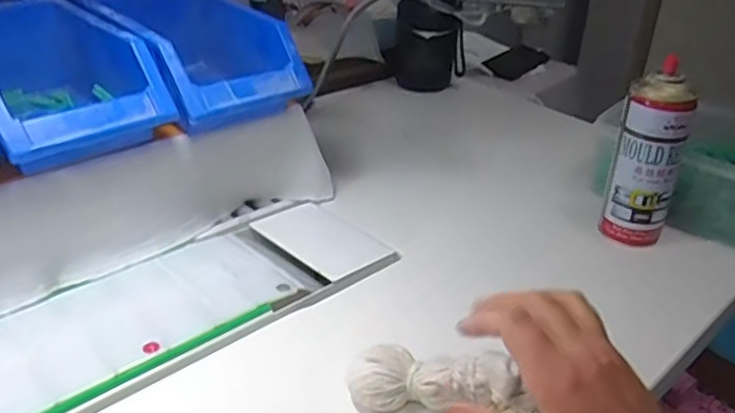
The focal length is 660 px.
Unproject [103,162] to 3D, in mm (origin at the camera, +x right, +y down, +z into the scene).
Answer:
(-204, -33, 555)

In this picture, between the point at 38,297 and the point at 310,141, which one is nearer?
the point at 38,297

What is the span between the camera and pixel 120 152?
1.835ft

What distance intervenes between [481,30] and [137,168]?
0.941 meters

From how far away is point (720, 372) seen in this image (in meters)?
1.299

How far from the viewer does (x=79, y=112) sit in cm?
52.6

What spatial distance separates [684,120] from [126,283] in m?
0.503

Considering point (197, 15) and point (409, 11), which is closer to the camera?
point (197, 15)

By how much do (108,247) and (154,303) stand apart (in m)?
0.071

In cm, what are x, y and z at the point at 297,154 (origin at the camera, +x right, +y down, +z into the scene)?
(-6.8, -5.2, 69.1)

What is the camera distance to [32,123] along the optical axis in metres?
0.506

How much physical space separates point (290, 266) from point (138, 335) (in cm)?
14.0

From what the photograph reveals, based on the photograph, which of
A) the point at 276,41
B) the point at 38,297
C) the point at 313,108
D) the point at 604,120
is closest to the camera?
the point at 38,297

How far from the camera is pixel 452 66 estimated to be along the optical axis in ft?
3.441

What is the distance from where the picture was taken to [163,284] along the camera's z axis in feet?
1.856

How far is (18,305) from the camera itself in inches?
21.37

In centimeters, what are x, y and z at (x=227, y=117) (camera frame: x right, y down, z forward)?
(-11.7, -7.6, 59.5)

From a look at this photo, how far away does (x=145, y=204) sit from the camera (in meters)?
0.587

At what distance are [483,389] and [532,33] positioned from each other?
1.288m

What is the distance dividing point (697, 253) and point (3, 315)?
0.648m

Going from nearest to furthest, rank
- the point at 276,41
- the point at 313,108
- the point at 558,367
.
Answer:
1. the point at 558,367
2. the point at 276,41
3. the point at 313,108

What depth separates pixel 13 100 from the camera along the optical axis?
63.3 centimetres
